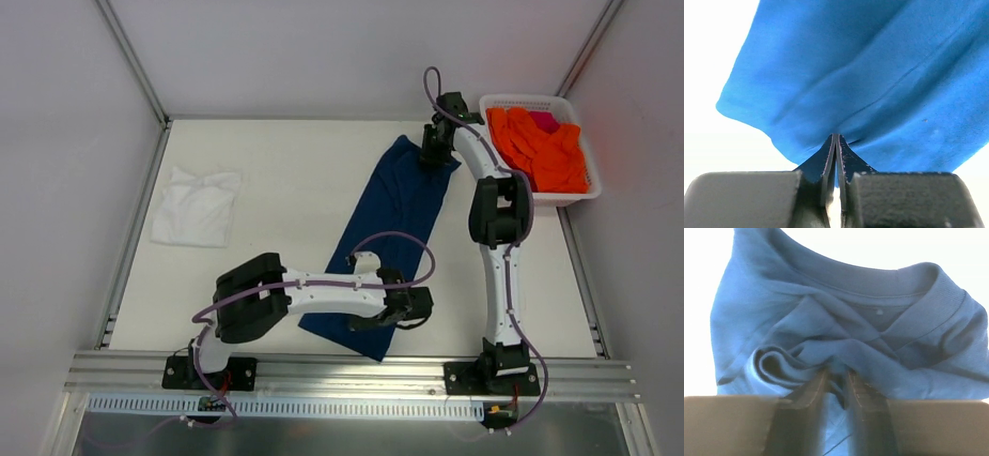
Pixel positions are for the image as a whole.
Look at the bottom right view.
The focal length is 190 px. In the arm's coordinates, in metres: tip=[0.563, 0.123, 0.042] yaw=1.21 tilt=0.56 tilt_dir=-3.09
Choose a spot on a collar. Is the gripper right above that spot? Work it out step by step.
Collar: pixel (874, 286)
Spot straight below the gripper: (837, 365)
Offset right in the picture ≈ 0.025 m
Offset up in the picture ≈ 0.060 m
Picture right, in the arm's axes = (cos(yaw), sin(yaw)) = (cos(1.21), sin(1.21)) = (0.353, 0.936)
Picture up, in the arm's axes = (-sin(yaw), cos(yaw)) = (-0.936, 0.353)
Move = offset right · picture right + offset up · picture up = 0.025 · (0.353, 0.936) + 0.060 · (-0.936, 0.353) = (-0.047, 0.045) m
Goal = tip + move = (0.563, 0.123) + (-0.047, 0.045) = (0.516, 0.168) m
Distance to move = √((-0.047)² + 0.045²) = 0.065 m
Lined up (within 0.02 m)? 0.065 ≥ 0.02, so no
